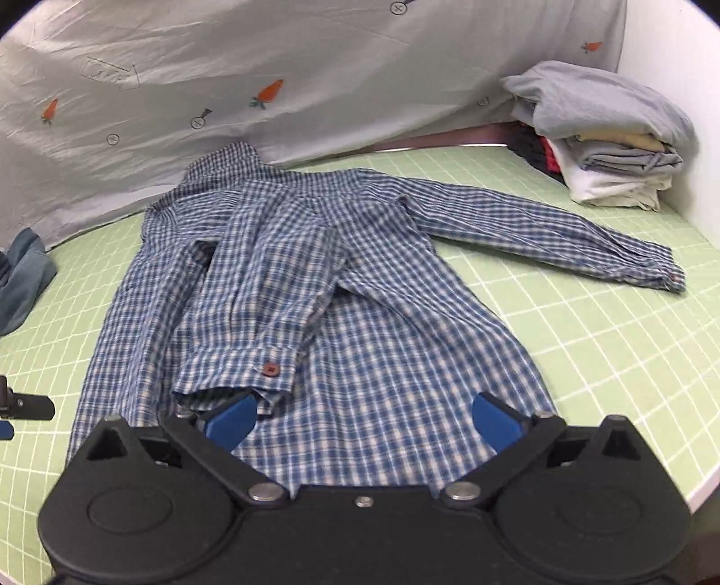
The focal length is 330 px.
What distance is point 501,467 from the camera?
0.063 meters

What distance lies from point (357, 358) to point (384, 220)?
0.599 feet

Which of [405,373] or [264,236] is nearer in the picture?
[405,373]

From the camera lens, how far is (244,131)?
519 millimetres

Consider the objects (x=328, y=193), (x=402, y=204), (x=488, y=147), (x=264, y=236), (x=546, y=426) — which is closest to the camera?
(x=546, y=426)

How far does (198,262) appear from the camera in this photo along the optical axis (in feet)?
1.122

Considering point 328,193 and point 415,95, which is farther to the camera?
point 415,95

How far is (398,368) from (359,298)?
0.087 m

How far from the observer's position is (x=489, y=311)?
0.898ft

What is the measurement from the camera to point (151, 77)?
14.62 inches

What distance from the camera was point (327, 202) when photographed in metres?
0.429

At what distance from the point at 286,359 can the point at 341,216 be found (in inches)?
8.37

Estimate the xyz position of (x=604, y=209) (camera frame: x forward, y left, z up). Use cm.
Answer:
(42.7, -38.3, 16.7)

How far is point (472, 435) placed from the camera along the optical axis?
0.210 meters

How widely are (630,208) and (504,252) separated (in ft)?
1.121

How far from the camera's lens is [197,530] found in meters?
0.042

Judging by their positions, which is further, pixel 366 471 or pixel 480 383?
pixel 480 383

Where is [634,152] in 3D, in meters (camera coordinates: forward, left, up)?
(0.369, -0.435, 0.262)

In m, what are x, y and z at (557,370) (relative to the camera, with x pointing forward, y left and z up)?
(0.241, -0.155, -0.047)

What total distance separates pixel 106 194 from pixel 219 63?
0.363m

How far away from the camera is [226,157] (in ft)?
1.717

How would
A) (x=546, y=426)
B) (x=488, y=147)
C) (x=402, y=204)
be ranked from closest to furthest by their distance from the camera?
1. (x=546, y=426)
2. (x=402, y=204)
3. (x=488, y=147)

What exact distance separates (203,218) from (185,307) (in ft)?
0.488
